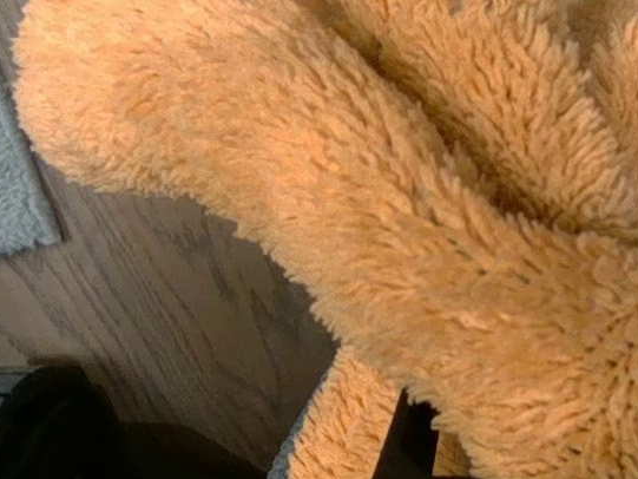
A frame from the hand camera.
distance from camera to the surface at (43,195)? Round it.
roughly 51 cm
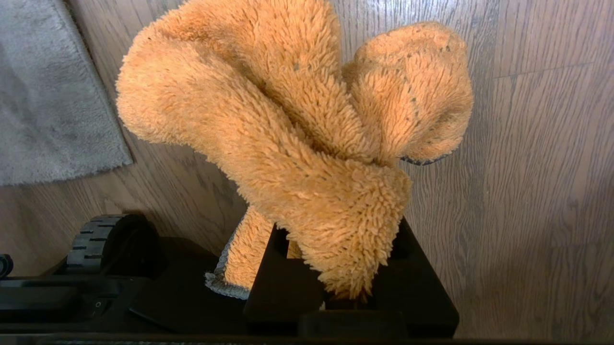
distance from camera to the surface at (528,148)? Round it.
roughly 45 cm
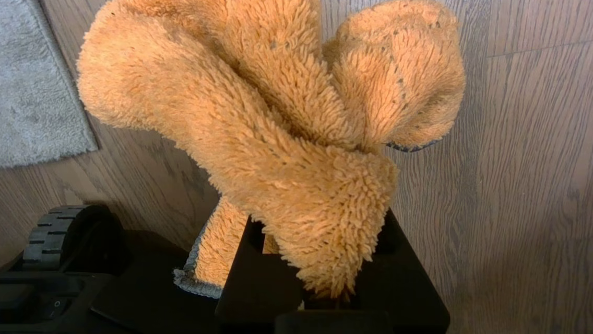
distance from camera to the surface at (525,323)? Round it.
roughly 62 cm
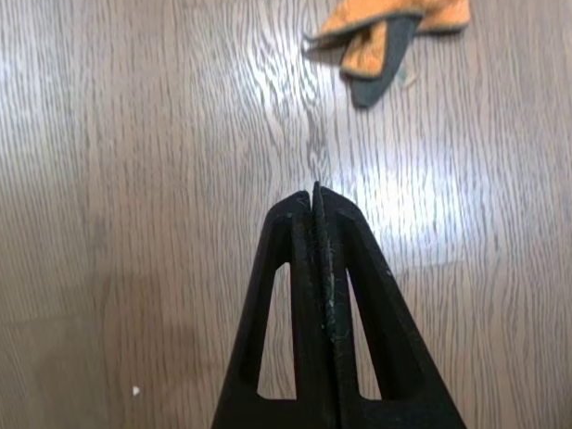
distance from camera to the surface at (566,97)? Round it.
roughly 61 cm
